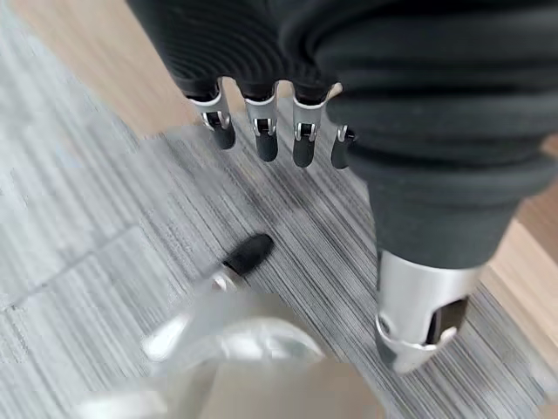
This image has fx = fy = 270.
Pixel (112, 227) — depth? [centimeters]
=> 59.8 cm
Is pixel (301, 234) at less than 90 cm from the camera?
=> yes
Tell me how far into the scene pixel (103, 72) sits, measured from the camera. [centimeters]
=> 41.2 cm
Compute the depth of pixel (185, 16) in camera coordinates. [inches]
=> 2.6 in
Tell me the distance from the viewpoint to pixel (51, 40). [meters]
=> 0.343 m
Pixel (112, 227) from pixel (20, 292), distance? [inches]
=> 9.1 in
